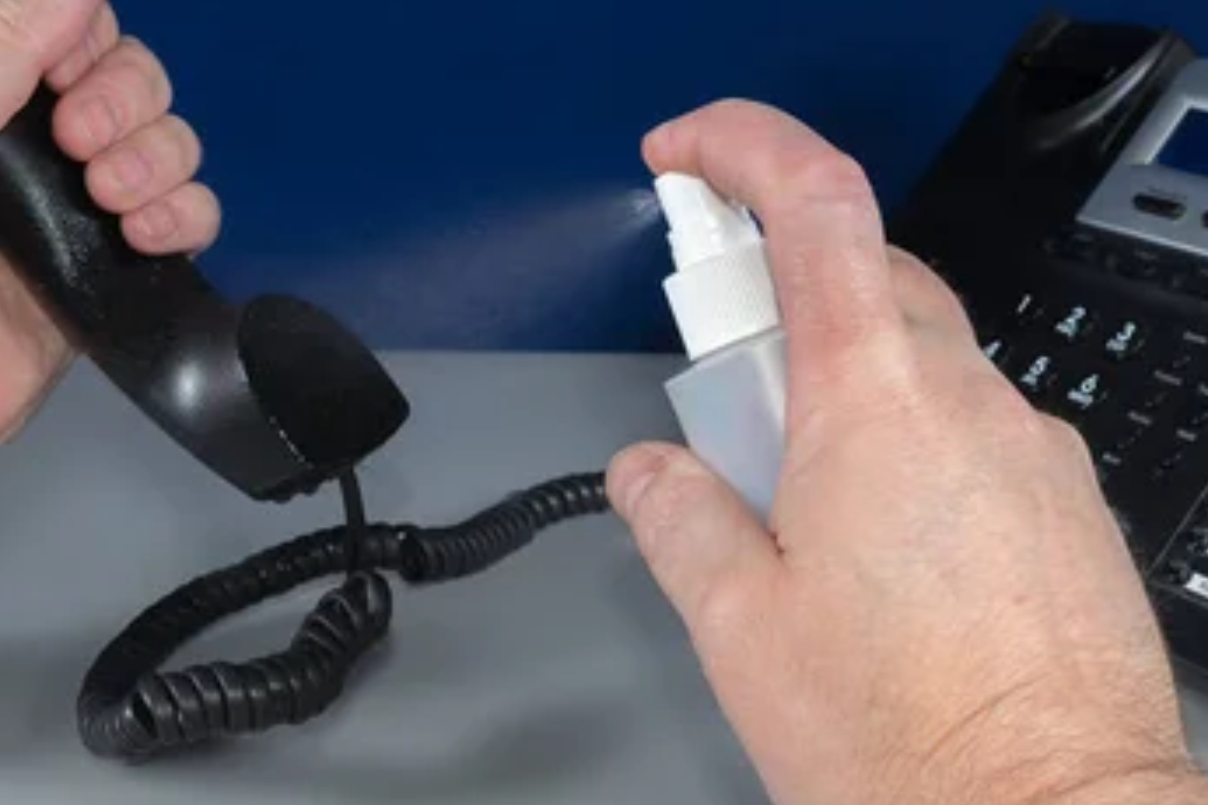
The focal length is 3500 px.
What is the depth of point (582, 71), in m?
1.271
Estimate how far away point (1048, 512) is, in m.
0.785
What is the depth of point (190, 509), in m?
1.111
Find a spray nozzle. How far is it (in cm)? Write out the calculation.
Position in the image: (716, 267)
Edges: (688, 176), (737, 341)
Span in the image = sqrt((737 - 688)^2 + (341 - 176)^2) = 172 px
True span: about 3.9 cm
Distance from the camera = focal length * true span / span in the image = 3500 * 3.9 / 172 = 79.4 cm
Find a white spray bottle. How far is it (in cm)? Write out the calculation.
Position in the image: (726, 337)
Edges: (698, 180), (758, 516)
Span in the image = sqrt((758 - 698)^2 + (516 - 180)^2) = 341 px
True span: about 7.9 cm
Distance from the camera = focal length * true span / span in the image = 3500 * 7.9 / 341 = 81.1 cm
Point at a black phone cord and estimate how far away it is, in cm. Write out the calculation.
Position in the image: (316, 649)
Edges: (78, 733), (596, 474)
Span in the image = sqrt((596 - 78)^2 + (733 - 474)^2) = 579 px
True span: about 16.0 cm
Distance from the camera = focal length * true span / span in the image = 3500 * 16.0 / 579 = 96.7 cm
